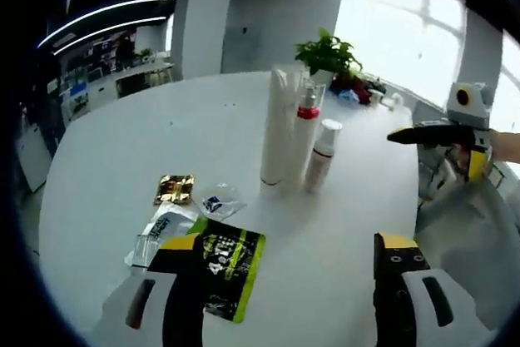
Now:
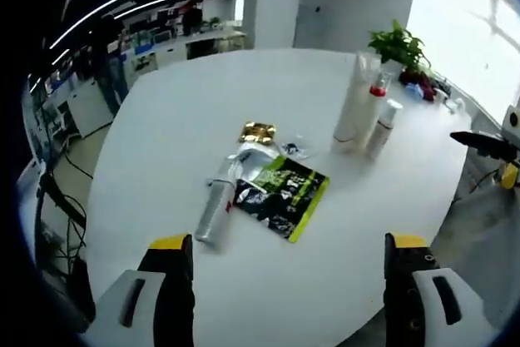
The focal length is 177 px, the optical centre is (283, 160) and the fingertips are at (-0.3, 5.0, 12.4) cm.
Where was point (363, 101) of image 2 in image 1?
[290, 128]
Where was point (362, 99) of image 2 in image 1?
[289, 126]
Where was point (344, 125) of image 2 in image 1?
[270, 163]
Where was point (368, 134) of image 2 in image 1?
[304, 168]
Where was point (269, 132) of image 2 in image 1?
[187, 186]
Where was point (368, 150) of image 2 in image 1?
[306, 186]
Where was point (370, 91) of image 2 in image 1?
[299, 115]
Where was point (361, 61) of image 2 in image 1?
[281, 78]
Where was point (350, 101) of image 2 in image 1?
[274, 132]
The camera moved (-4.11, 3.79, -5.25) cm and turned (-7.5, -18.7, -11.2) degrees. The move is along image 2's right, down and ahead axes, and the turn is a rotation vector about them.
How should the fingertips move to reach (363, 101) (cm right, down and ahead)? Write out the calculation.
In image 1: (290, 128)
Lens distortion: too large to triangulate
Depth by eye ≈ 24.3 cm
Right of the camera ≈ 12.4 cm
Down from the camera ≈ -9.3 cm
From the fingertips = (right, down, depth) - fingertips = (12.4, -9.3, 24.3) - (-0.3, 5.0, 12.4) = (12.7, -14.3, 11.9) cm
Between the fingers? no
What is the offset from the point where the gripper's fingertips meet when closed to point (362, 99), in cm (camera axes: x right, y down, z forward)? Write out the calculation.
In image 1: (289, 126)
Lens distortion: too large to triangulate
Depth by eye ≈ 23.9 cm
Right of the camera ≈ 12.1 cm
Down from the camera ≈ -9.4 cm
From the fingertips = (right, down, depth) - fingertips = (12.1, -9.4, 23.9) - (-0.3, 5.0, 12.4) = (12.4, -14.4, 11.5) cm
Between the fingers? no
